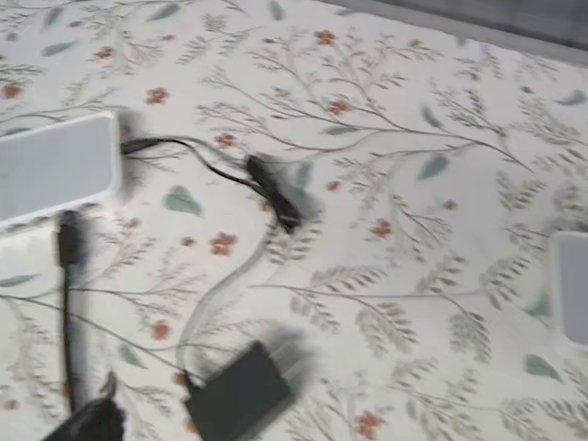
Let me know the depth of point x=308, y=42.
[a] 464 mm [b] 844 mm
a
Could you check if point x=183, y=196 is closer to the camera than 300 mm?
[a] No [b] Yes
a
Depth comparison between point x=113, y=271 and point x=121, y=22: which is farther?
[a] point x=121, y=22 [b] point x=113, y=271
a
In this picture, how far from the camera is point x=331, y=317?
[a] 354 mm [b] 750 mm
a
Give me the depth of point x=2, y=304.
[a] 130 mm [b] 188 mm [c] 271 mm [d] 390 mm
d
